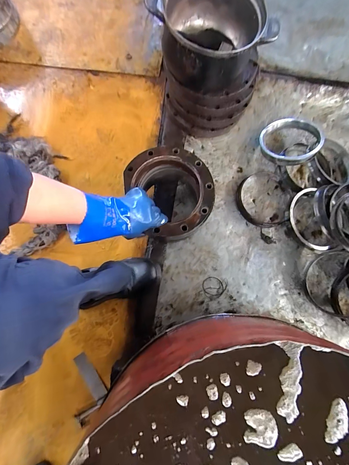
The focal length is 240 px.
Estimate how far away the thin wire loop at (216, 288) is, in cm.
65.9
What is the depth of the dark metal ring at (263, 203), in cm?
71.5
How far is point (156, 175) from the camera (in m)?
0.553
